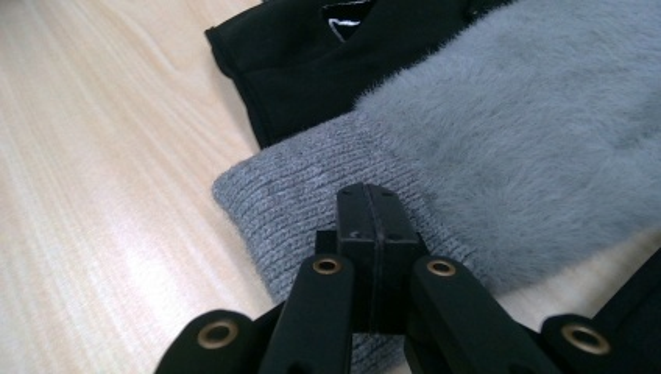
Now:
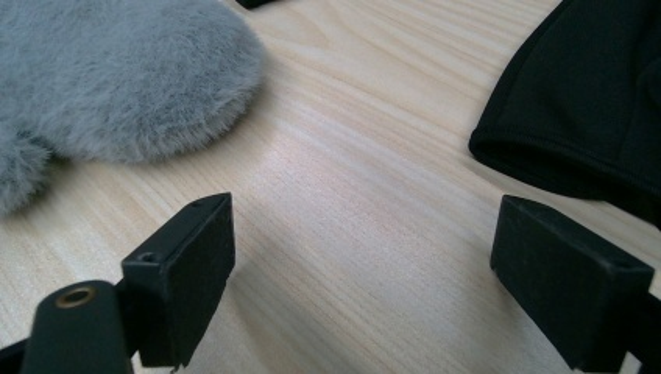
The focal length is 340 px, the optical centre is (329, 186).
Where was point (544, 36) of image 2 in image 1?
[623, 324]
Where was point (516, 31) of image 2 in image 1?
[589, 260]
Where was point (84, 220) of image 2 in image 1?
out of view
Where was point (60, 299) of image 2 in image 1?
on the gripper
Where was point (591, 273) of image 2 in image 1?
on the gripper
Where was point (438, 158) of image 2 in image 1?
out of view
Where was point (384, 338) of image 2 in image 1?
out of view
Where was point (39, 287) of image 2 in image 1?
out of view
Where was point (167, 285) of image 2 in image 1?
on the gripper
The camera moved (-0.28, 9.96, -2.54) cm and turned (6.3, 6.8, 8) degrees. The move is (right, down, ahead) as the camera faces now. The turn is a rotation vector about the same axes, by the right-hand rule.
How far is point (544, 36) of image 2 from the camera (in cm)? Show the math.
Match in image 1: (623, 324)
Lens distortion: small
With the camera's turn undone = (623, 324) rotated by (-6.3, -6.8, -8) degrees = (587, 316)
Disparity in y = 316 − 36 = 280 px
Pixels from centre = 316 − 186 = 130 px
Depth = (focal length × move down − pixels from centre × move ahead) ÷ disparity = (340 × 9.96 − 130 × (-2.54)) ÷ 280 = (3386.4 − (-330.2)) ÷ 280 = 3716.6 ÷ 280 = 13.3 cm
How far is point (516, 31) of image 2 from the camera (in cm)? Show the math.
Match in image 1: (589, 260)
Lens distortion: small
With the camera's turn undone = (589, 260) rotated by (-6.3, -6.8, -8) degrees = (545, 260)
Disparity in y = 260 − 31 = 229 px
Pixels from centre = 260 − 186 = 74 px
Depth = (focal length × move down − pixels from centre × move ahead) ÷ disparity = (340 × 9.96 − 74 × (-2.54)) ÷ 229 = (3386.4 − (-187.96)) ÷ 229 = 3574.36 ÷ 229 = 15.6 cm
